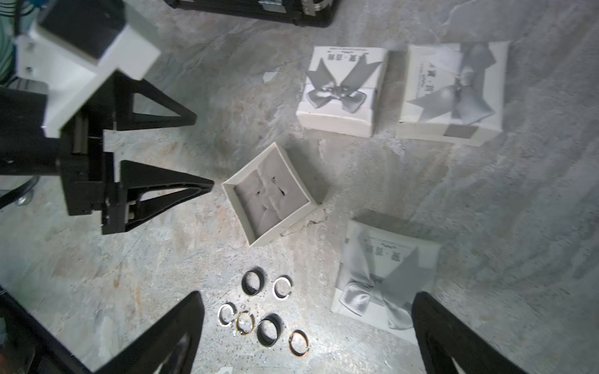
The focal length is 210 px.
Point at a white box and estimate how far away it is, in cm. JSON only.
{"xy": [254, 242], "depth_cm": 20.3}
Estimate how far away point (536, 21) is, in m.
0.204
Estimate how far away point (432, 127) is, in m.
0.182
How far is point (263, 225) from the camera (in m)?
0.215
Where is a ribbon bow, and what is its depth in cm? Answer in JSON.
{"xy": [327, 91], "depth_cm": 20.3}
